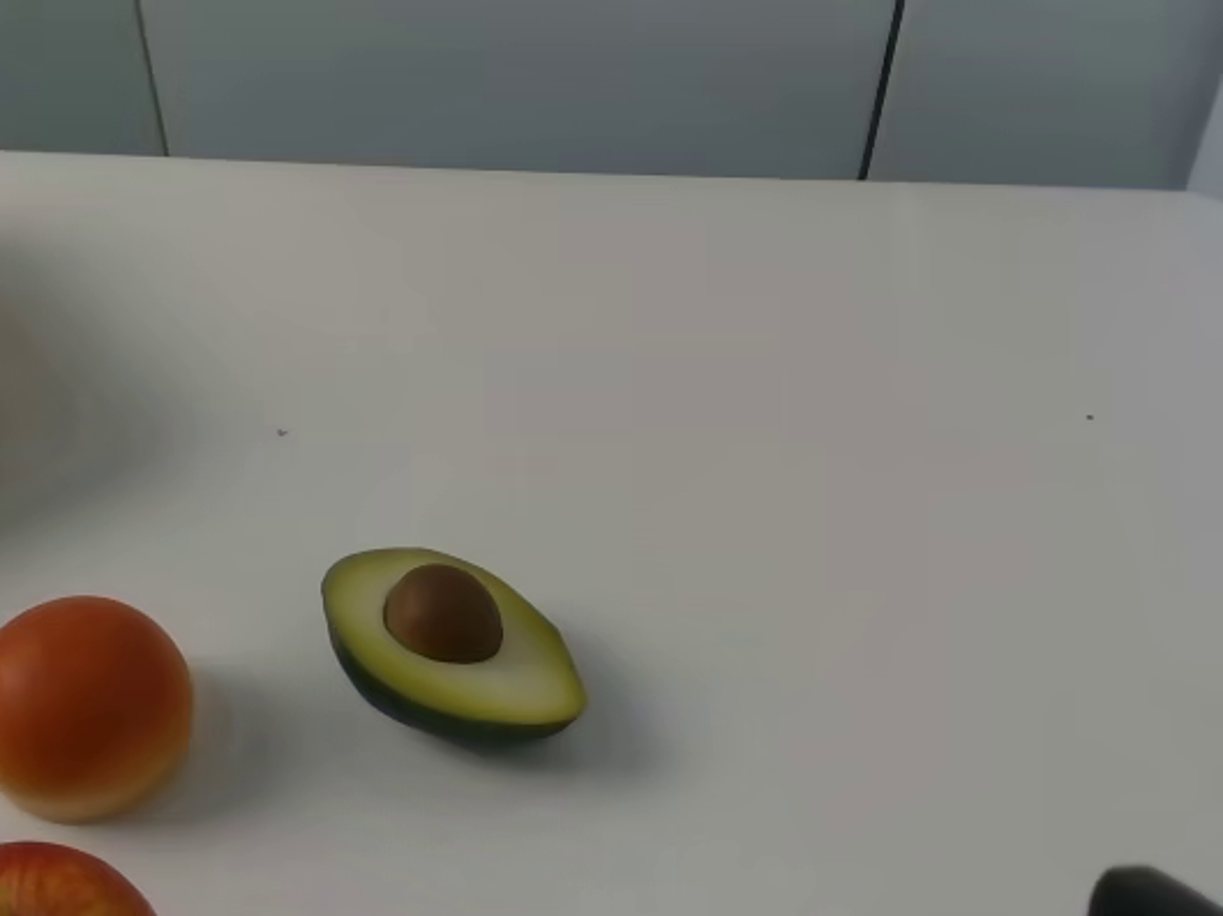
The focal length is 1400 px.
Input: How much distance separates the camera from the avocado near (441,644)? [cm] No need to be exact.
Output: Approximately 43 cm
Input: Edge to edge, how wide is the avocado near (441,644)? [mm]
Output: Approximately 54 mm
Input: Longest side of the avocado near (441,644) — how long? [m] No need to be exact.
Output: Approximately 0.09 m
